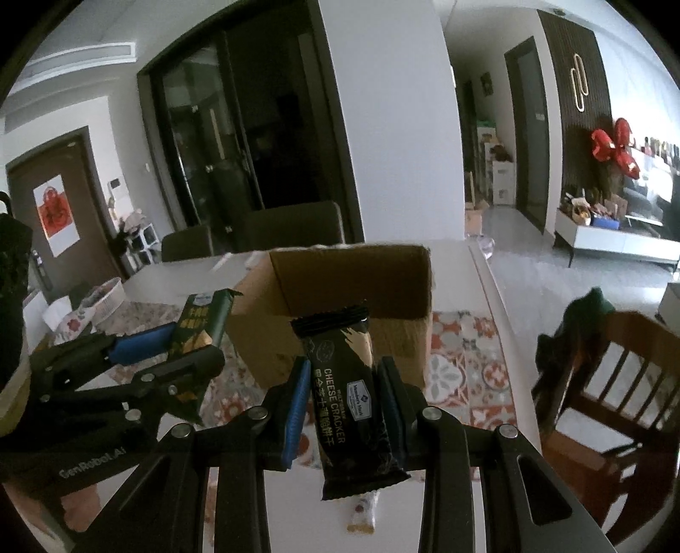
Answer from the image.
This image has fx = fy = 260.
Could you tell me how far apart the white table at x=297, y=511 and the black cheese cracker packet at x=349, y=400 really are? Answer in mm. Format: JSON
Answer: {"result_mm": 218}
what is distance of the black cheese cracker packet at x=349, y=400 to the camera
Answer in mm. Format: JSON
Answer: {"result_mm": 107}
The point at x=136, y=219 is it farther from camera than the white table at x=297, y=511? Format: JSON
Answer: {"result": true}
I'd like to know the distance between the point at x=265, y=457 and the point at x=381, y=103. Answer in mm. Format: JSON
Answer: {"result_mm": 1425}
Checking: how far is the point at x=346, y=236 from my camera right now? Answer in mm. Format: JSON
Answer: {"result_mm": 1592}
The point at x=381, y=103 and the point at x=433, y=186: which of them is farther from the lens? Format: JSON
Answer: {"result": "point at x=433, y=186"}
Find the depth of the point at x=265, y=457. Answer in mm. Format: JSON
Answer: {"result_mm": 63}
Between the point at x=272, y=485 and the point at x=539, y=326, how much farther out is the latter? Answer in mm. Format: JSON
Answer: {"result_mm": 987}
